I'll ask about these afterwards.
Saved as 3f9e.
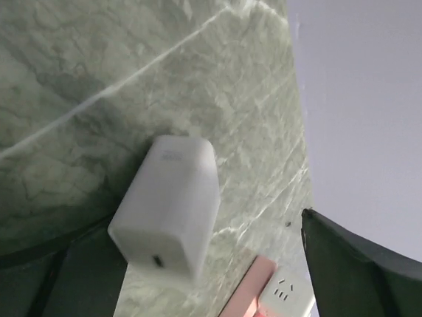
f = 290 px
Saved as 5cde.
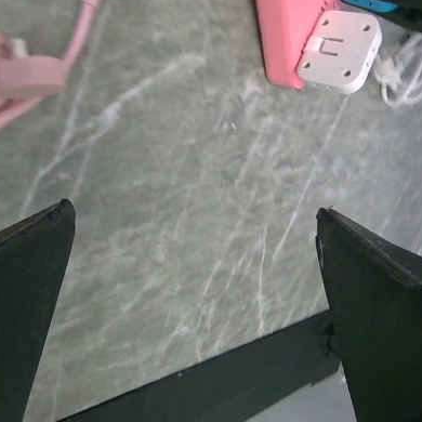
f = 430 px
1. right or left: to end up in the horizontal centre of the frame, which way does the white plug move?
Left
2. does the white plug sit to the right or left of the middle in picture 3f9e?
Right
